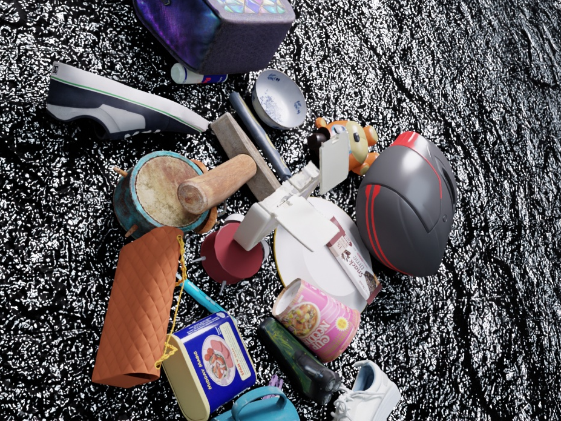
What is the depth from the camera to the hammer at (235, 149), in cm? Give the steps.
Opposite edges: (216, 119), (270, 194)
True size across the view ≈ 12.9 cm
Apparent size = sqrt((270 - 216)^2 + (194 - 119)^2) = 92 px
Focal length ≈ 560 px
Distance = focal length * true size / apparent size = 560 * 12.9 / 92 = 78.5 cm
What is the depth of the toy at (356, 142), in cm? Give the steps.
Opposite edges: (309, 136), (378, 156)
True size across the view ≈ 13.6 cm
Apparent size = sqrt((378 - 309)^2 + (156 - 136)^2) = 72 px
Distance = focal length * true size / apparent size = 560 * 13.6 / 72 = 105.8 cm
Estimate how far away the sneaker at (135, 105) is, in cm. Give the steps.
Opposite edges: (50, 76), (206, 130)
True size across the view ≈ 22.9 cm
Apparent size = sqrt((206 - 50)^2 + (130 - 76)^2) = 165 px
Distance = focal length * true size / apparent size = 560 * 22.9 / 165 = 77.7 cm
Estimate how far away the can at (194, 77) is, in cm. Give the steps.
Opposite edges: (171, 68), (225, 81)
True size across the view ≈ 9.0 cm
Apparent size = sqrt((225 - 171)^2 + (81 - 68)^2) = 56 px
Distance = focal length * true size / apparent size = 560 * 9.0 / 56 = 90.0 cm
